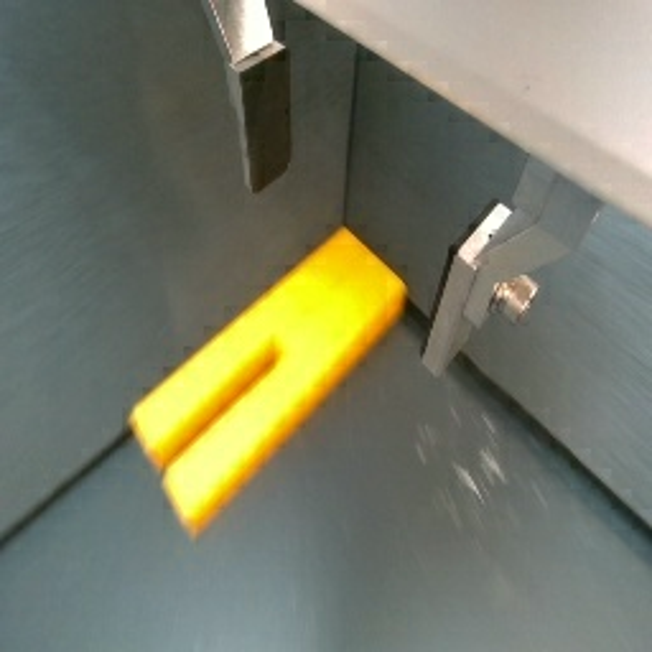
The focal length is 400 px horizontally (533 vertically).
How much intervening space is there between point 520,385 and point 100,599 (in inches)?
8.61

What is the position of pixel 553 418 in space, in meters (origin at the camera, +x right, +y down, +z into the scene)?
(0.120, 0.035, 0.202)

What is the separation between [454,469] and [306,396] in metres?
0.08

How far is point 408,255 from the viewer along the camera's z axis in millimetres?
247

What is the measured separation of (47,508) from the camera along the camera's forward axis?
0.641ft

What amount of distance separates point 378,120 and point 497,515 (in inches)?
7.45

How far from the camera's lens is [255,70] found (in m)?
0.14

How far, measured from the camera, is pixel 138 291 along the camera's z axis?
0.21 m

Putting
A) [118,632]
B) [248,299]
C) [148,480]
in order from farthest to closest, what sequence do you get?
[248,299] → [148,480] → [118,632]

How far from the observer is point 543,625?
0.17m

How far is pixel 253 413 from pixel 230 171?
105mm

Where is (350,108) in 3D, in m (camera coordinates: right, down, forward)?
(0.022, -0.112, 0.268)

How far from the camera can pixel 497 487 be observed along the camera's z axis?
0.20 metres

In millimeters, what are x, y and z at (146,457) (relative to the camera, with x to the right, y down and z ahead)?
(-90, 51, 208)

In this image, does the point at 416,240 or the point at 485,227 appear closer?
the point at 485,227

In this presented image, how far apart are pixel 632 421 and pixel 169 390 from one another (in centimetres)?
22.5

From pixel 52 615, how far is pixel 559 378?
0.25 m

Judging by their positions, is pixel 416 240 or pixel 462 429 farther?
pixel 416 240

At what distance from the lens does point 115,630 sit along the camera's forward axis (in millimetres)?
171

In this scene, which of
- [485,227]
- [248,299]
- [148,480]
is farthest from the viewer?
[248,299]

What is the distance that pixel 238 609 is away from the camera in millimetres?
175

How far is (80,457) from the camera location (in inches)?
7.73
